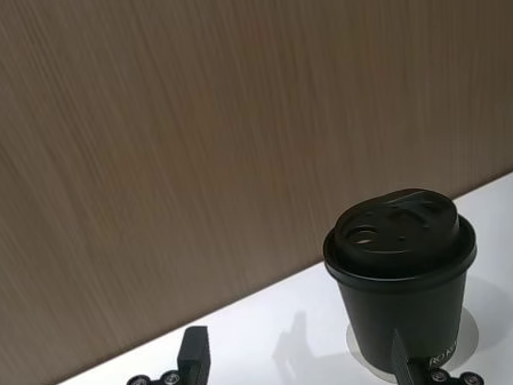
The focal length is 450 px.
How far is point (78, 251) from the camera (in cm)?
33.8
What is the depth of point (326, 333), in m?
0.353
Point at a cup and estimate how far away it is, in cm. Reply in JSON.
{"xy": [403, 281], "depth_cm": 23.5}
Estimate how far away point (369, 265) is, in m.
0.243
